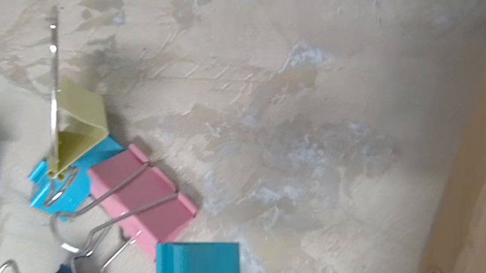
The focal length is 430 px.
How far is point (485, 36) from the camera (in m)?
0.206
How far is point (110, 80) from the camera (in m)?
0.253
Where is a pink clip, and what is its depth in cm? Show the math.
Pixel: (159, 222)
Edge pixels: (117, 218), (163, 172)
Apparent size = sqrt((163 - 117)^2 + (218 - 172)^2) = 65 px
Physical size: about 3.4 cm
Distance = focal length * physical size / apparent size = 430 * 3.4 / 65 = 22.5 cm
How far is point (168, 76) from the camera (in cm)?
24.4
